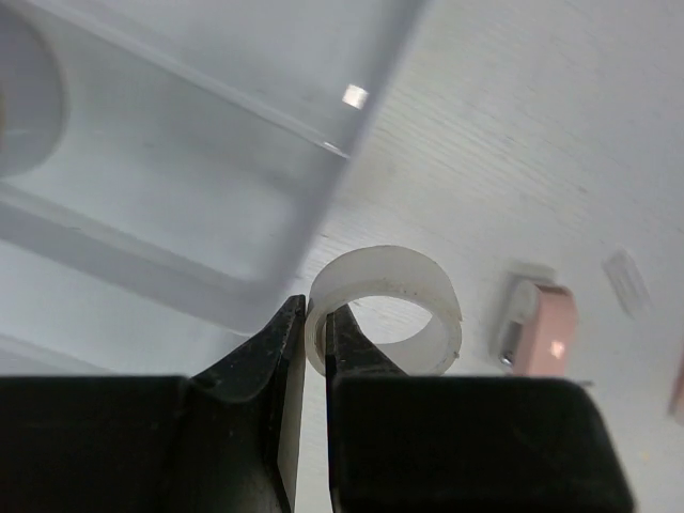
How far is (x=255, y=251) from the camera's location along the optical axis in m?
0.24

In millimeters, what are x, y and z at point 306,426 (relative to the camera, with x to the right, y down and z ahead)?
(-19, 114, 286)

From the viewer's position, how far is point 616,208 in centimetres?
24.4

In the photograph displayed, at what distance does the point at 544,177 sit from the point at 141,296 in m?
0.24

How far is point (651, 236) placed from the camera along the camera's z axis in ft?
0.83

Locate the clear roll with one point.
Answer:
(387, 310)

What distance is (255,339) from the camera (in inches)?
4.04

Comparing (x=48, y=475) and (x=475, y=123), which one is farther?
(x=475, y=123)

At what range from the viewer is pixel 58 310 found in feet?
0.80

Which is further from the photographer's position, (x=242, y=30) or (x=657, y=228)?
(x=657, y=228)

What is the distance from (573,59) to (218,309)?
236 millimetres

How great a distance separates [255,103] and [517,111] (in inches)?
5.41

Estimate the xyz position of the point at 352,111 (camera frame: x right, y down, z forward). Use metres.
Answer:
(0.009, -0.076, 0.214)

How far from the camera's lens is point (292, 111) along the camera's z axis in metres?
0.21

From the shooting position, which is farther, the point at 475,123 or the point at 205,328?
the point at 205,328

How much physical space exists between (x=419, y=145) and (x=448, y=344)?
117mm

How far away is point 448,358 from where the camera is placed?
15.5 cm

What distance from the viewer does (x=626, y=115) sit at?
0.742ft
